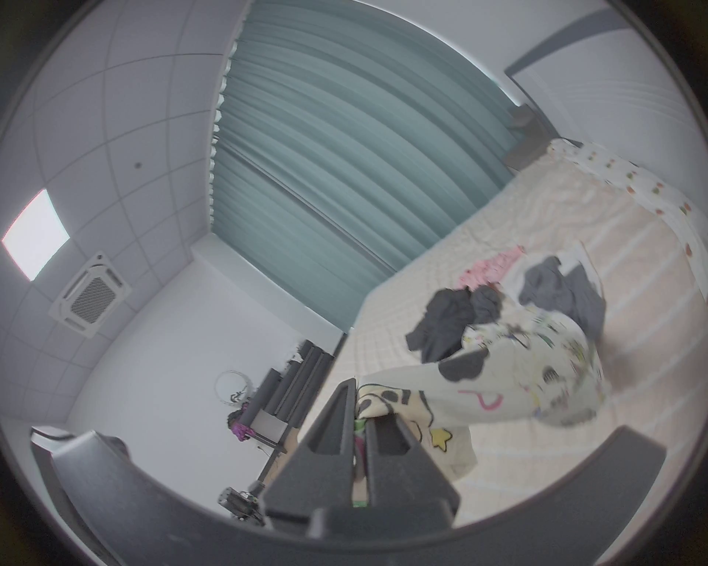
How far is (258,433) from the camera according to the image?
6.488ft

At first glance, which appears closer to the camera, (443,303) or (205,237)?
(443,303)

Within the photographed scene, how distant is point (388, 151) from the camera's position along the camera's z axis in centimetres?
122.0

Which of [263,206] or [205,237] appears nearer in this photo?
[263,206]

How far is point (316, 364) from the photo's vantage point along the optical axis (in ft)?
8.92

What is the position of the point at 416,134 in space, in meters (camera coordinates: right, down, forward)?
(0.438, -1.021, 1.073)

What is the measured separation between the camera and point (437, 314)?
0.67m

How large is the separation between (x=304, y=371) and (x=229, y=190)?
2688mm

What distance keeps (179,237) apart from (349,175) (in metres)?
2.61

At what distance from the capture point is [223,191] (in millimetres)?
2067

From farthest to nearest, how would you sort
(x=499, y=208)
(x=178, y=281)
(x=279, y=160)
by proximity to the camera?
(x=178, y=281), (x=279, y=160), (x=499, y=208)

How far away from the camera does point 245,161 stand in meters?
1.67

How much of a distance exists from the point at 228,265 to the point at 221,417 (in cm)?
230.5

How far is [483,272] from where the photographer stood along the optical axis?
60.9 centimetres

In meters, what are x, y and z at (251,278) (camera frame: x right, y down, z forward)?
(-1.642, -0.061, 2.835)

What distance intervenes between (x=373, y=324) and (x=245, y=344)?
90.83 inches

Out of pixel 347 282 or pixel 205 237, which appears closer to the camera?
pixel 347 282

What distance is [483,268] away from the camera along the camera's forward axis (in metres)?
0.62

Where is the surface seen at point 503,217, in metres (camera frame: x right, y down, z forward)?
(0.710, -0.305, 0.733)

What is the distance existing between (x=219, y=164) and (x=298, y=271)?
1751 millimetres

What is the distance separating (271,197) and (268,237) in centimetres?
60.8

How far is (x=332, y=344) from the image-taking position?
300.7cm

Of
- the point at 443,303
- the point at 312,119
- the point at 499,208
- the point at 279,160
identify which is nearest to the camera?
the point at 443,303
